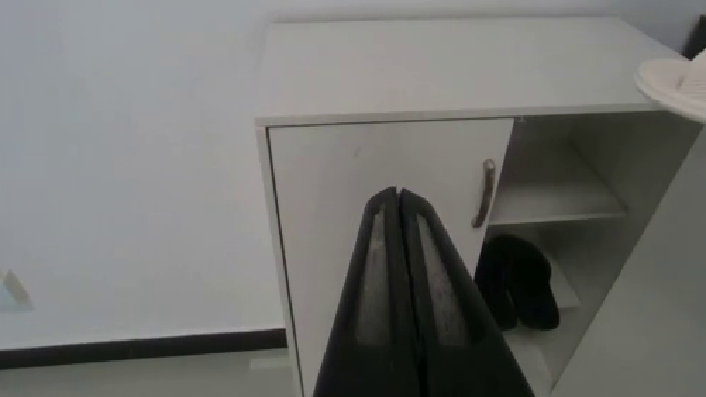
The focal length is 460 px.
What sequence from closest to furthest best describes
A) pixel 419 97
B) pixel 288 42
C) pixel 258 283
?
pixel 419 97
pixel 288 42
pixel 258 283

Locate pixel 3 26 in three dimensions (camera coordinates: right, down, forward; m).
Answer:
(-0.411, -0.202, 0.560)

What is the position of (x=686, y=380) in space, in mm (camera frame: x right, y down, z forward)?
(448, 245, 595)

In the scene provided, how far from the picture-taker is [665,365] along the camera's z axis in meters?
0.60

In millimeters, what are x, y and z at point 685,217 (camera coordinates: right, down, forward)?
(370, 21, 504)

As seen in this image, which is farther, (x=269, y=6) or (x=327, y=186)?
(x=269, y=6)

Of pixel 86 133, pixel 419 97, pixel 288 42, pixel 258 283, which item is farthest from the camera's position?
pixel 258 283

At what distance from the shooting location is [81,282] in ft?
2.71

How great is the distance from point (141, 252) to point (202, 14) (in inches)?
16.84

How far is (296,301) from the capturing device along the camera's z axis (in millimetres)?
520

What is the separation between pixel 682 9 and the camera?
63.2 centimetres

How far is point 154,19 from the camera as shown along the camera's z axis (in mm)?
571

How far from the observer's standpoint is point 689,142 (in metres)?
0.48

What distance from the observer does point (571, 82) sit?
1.447 feet

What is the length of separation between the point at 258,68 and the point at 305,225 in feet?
0.89

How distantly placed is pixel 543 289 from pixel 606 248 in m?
0.12

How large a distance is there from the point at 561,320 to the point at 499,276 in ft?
0.47

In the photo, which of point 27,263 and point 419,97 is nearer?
point 419,97

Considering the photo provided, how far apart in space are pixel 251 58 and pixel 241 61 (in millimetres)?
14

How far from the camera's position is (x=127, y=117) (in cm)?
64.5

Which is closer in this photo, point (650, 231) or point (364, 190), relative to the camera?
point (364, 190)

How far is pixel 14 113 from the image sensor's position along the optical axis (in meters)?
0.62

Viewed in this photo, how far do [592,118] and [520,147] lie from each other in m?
0.11
